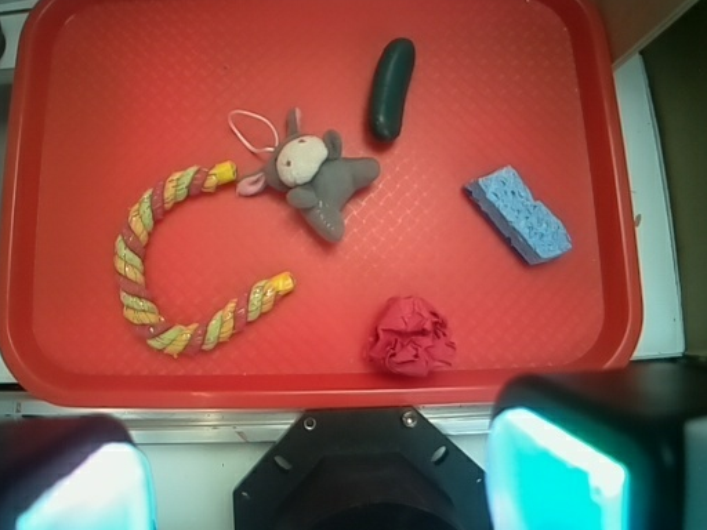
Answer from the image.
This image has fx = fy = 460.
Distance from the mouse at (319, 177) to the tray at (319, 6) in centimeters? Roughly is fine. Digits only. 14
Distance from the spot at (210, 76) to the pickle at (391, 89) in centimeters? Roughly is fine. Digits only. 13
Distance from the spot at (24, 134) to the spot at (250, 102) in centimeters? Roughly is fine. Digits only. 16
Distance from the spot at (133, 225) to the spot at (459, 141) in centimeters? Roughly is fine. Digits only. 23
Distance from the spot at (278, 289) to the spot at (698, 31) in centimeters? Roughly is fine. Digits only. 33
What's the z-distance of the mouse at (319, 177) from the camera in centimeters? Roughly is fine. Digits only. 28
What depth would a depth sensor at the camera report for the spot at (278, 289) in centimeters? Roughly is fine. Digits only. 29
